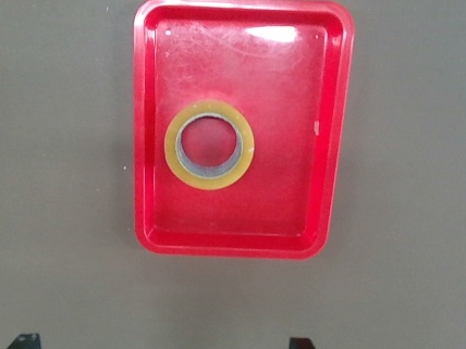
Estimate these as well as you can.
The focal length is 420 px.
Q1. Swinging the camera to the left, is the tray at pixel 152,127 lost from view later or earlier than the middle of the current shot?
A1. Later

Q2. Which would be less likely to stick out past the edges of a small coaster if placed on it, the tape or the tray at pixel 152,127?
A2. The tape

